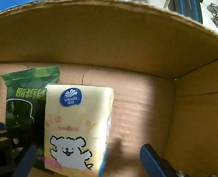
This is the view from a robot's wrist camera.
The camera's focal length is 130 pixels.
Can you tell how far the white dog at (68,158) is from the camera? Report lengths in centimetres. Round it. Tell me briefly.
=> Roughly 11cm.
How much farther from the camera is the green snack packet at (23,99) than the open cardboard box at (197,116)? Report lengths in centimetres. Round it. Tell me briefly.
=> 2cm, approximately.
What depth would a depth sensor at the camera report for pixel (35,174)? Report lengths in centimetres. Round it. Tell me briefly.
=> It's roughly 15cm from the lens.
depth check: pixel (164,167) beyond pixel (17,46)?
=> No
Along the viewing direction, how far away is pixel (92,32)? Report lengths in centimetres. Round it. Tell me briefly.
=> I'd estimate 9cm.
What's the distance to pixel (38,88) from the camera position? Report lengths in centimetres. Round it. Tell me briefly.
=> I'd say 13cm.
